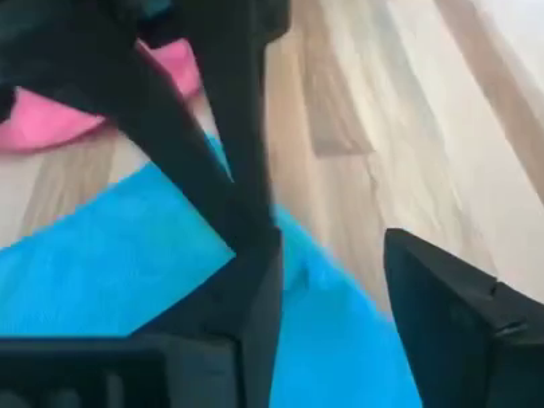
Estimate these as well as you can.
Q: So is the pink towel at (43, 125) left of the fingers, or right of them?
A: From what I can see, left.
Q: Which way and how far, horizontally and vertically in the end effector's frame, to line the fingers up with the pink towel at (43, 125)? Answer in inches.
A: Move the gripper 7.1 inches left and 0.8 inches down.
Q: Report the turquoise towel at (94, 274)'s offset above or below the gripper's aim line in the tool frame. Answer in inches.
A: It's 3.1 inches down in the gripper's frame.
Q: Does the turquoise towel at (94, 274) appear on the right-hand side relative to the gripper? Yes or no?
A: No
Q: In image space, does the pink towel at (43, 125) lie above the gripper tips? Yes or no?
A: Yes.
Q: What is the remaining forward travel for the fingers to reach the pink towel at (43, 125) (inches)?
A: Around 7.6 inches forward.
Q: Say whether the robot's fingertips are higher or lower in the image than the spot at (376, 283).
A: The robot's fingertips are higher in the image.
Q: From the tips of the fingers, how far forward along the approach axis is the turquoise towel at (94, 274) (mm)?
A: It's 103 millimetres.
